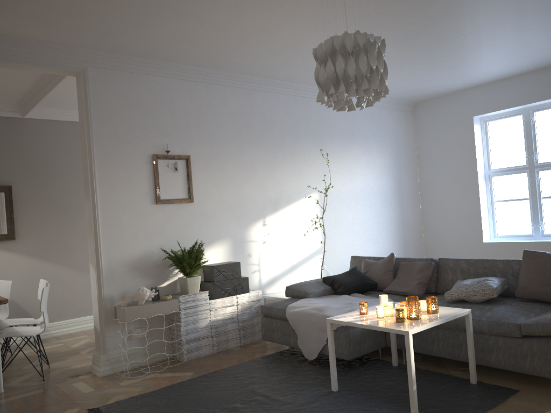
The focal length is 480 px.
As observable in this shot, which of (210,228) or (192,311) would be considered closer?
(192,311)

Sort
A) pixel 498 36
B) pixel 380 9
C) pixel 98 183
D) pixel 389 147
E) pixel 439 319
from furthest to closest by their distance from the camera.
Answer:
pixel 389 147 → pixel 498 36 → pixel 98 183 → pixel 380 9 → pixel 439 319

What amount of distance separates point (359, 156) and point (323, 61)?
164 inches

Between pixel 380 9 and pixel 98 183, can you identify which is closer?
pixel 380 9

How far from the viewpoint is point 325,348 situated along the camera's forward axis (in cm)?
383

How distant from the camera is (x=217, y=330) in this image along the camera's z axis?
453 centimetres

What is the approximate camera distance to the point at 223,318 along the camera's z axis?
458 centimetres

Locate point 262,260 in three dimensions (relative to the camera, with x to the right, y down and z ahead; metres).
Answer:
(-0.14, 0.51, 5.24)

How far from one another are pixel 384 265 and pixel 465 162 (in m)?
2.70

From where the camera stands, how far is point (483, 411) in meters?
2.78

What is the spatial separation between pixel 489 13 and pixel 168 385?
13.1 feet

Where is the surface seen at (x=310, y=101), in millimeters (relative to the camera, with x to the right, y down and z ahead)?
(425, -1380, 5840)

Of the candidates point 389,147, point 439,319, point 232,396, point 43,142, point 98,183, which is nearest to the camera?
point 439,319

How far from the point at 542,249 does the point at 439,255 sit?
1.43 m

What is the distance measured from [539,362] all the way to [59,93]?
517cm

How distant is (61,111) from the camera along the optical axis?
19.5ft

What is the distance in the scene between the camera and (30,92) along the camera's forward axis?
5.10 metres

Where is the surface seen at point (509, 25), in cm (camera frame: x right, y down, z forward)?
(209, -169, 426)

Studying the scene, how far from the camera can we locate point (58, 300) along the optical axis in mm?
5881

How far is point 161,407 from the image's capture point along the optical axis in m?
3.22

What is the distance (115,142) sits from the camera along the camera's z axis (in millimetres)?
4270

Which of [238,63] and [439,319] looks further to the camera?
[238,63]

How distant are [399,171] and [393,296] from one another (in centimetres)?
297
